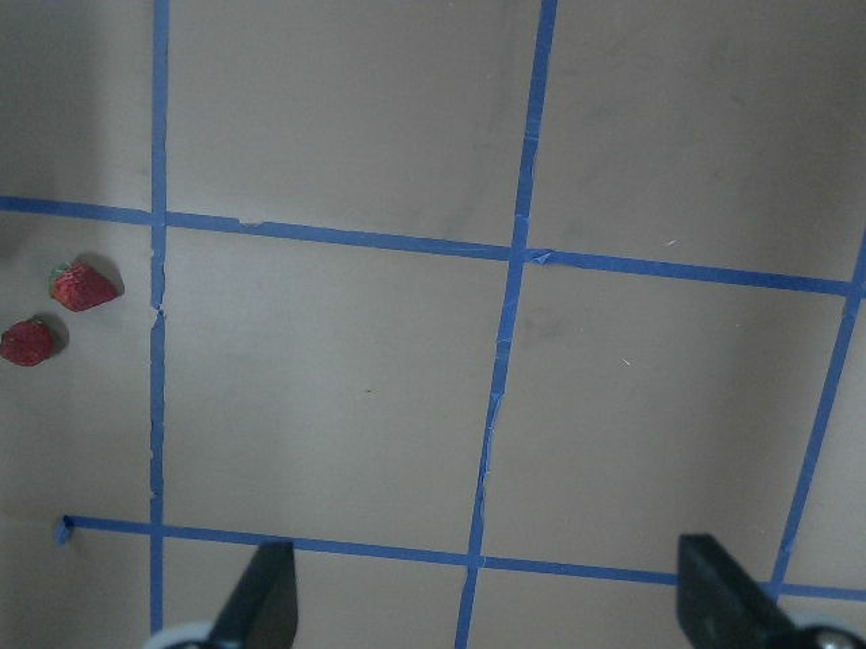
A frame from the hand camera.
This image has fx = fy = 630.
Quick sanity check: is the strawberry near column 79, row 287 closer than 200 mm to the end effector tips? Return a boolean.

false

